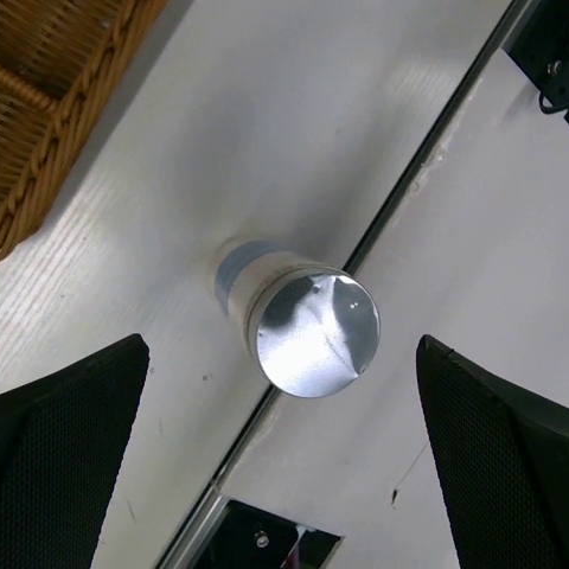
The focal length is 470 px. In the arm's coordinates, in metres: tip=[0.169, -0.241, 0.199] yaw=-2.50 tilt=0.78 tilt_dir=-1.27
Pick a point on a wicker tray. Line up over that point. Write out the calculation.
Wicker tray: pixel (19, 97)
Going straight down, the gripper lands at: (239, 304)
Offset right in the image ≈ -0.095 m
Offset up in the image ≈ 0.095 m
Image right, in the arm's axes = (cos(yaw), sin(yaw)) = (cos(-2.50), sin(-2.50)) = (-0.801, -0.598)
Image up, in the arm's axes = (-sin(yaw), cos(yaw)) = (0.598, -0.801)
Move = offset right × image right + offset up × image up = -0.095 × (-0.801, -0.598) + 0.095 × (0.598, -0.801) = (0.133, -0.019) m
Goal = tip + move = (0.169, -0.241) + (0.133, -0.019) = (0.302, -0.260) m
Distance to move = √(0.133² + (-0.019)²) = 0.134 m
Lined up before the move (within 0.02 m)? 0.134 ≥ 0.02, so no
